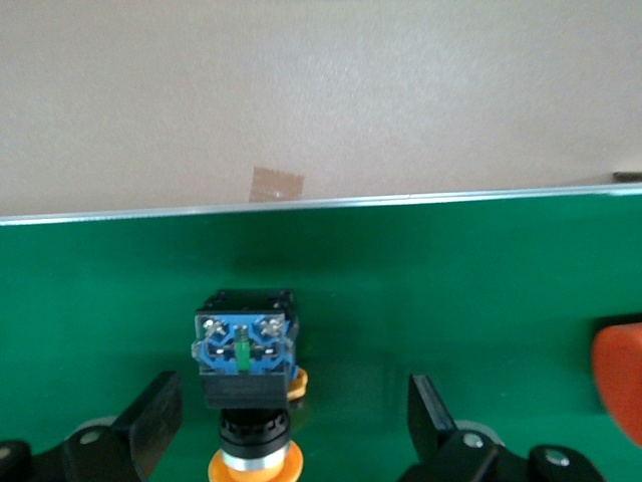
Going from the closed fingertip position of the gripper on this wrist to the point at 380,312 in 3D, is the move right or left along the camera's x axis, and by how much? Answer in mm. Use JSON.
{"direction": "right", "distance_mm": 34}

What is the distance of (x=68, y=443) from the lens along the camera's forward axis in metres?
0.103

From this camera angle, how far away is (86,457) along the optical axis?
0.098 m

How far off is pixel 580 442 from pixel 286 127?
209 mm

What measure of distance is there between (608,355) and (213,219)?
0.561ft

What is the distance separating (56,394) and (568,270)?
228mm

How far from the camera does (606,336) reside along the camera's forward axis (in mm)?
159

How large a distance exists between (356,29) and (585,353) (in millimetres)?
190

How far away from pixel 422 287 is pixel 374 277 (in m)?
0.020

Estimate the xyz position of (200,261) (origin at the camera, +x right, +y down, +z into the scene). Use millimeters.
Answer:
(-51, 8, 160)

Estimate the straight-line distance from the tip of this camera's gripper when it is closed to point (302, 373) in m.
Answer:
0.005

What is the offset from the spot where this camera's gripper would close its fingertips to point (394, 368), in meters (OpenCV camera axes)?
(0.041, -0.006, 0.002)

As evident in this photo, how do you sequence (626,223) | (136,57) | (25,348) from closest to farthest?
(626,223) < (25,348) < (136,57)

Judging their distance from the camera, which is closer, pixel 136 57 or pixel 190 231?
pixel 190 231

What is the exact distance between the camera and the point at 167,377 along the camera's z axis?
141 millimetres

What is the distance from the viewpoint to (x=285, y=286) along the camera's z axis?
16.0 centimetres

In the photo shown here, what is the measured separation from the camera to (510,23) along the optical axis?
0.201 m

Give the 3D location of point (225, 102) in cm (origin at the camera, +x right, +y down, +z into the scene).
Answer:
(-5.5, -7.7, 21.4)

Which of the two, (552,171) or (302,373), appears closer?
(302,373)

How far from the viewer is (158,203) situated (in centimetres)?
22.7

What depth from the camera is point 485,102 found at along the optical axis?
209mm

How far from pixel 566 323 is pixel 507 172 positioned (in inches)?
3.63

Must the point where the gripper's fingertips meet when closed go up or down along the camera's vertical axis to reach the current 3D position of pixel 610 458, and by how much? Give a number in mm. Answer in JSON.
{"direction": "down", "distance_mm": 37}

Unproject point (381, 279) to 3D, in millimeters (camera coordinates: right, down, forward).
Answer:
(24, 15, 159)

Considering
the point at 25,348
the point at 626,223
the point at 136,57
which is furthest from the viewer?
the point at 136,57

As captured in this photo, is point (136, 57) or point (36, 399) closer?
point (36, 399)

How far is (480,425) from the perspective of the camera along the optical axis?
0.557ft
